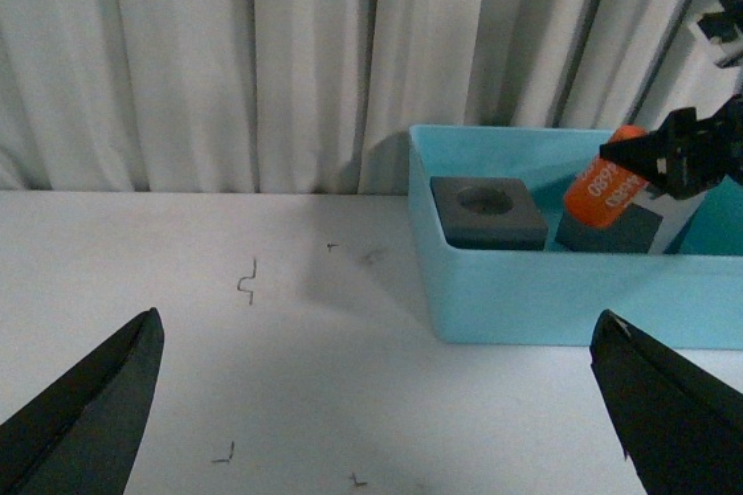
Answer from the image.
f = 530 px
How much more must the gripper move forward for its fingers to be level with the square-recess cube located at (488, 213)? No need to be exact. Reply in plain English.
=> To be level with the square-recess cube located at (488, 213), the gripper must still advance 33 cm.
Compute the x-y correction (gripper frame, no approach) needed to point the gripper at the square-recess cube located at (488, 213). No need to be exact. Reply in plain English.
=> The alignment correction needed for the square-recess cube located at (488, 213) in gripper coordinates is 14 cm right and 18 cm down.
